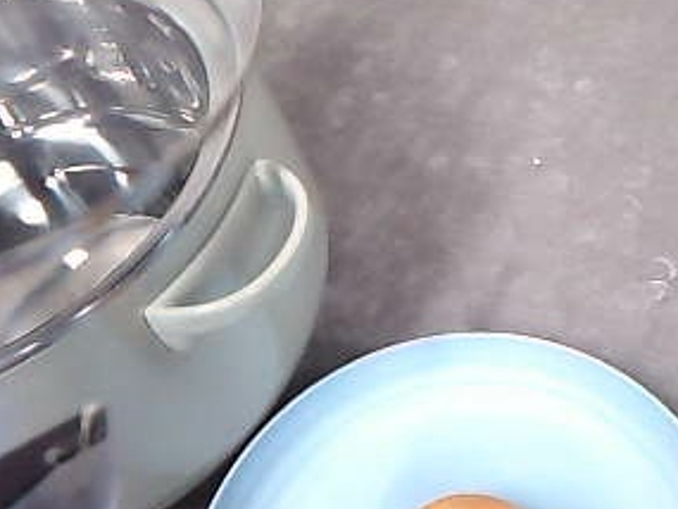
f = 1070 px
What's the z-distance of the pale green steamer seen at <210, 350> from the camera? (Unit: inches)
15.0 inches.

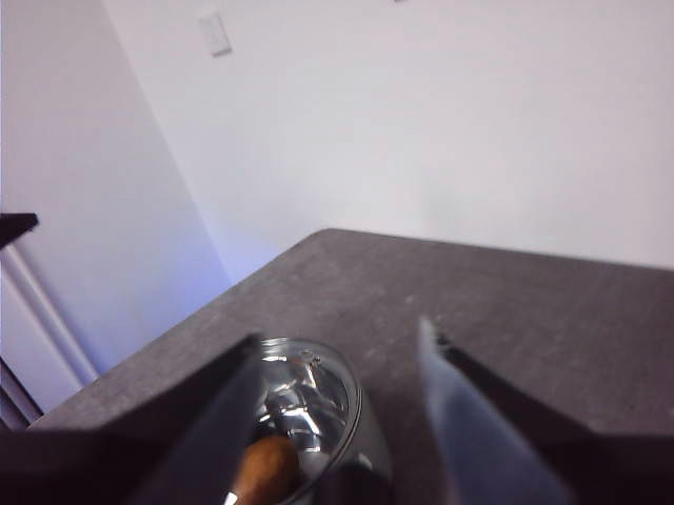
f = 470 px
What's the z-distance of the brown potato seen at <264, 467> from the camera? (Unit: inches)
18.4 inches.

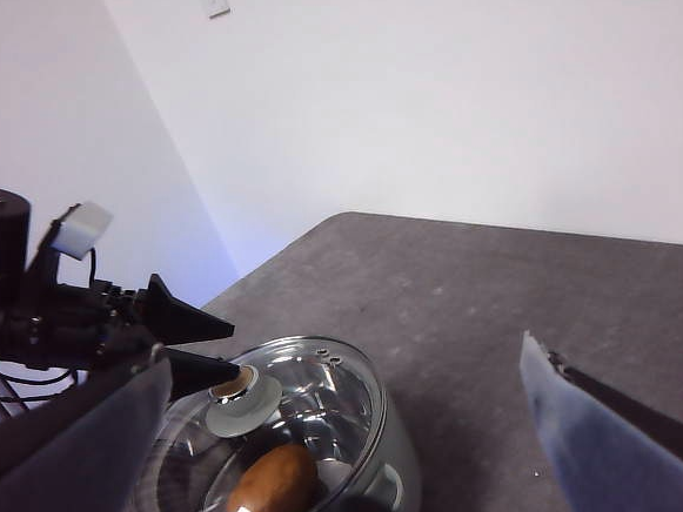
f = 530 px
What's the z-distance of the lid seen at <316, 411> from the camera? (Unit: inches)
22.6 inches.

